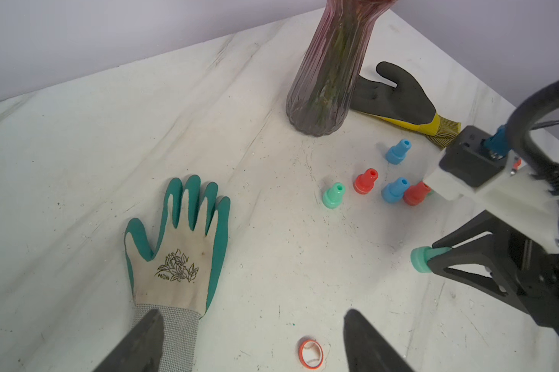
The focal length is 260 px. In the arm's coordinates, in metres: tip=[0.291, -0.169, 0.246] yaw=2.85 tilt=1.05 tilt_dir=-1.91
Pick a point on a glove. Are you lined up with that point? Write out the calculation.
Glove: at (175, 274)
Spot straight below the gripper: (241, 347)
Offset right in the image: about -0.081 m
Offset up in the image: about 0.070 m
Image right, in the arm's axes = (cos(yaw), sin(yaw)) = (cos(2.85), sin(2.85)) = (-0.958, 0.287)
Image up, in the arm's axes = (-sin(yaw), cos(yaw)) = (-0.287, -0.958)
Move = offset right * image right + offset up * image up = -0.081 * (-0.958, 0.287) + 0.070 * (-0.287, -0.958) = (0.058, -0.090) m
New position = tip + move = (0.291, -0.169) + (0.058, -0.090) = (0.349, -0.259) m
Length of the move = sqrt(0.058^2 + (-0.090)^2) = 0.107 m
Lined up (within 0.02 m)? 0.107 >= 0.02, so no
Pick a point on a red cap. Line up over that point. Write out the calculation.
Red cap: at (366, 179)
Spot straight below the gripper: (241, 347)
Offset right in the image: about 0.175 m
Offset up in the image: about 0.192 m
Image right, in the arm's axes = (cos(yaw), sin(yaw)) = (cos(2.85), sin(2.85)) = (-0.958, 0.287)
Image up, in the arm's axes = (-sin(yaw), cos(yaw)) = (-0.287, -0.958)
Move = offset right * image right + offset up * image up = 0.175 * (-0.958, 0.287) + 0.192 * (-0.287, -0.958) = (-0.223, -0.134) m
New position = tip + move = (0.291, -0.169) + (-0.223, -0.134) = (0.068, -0.303) m
Length of the move = sqrt((-0.223)^2 + (-0.134)^2) = 0.260 m
Lined up before the move (within 0.02 m)? 0.260 >= 0.02, so no
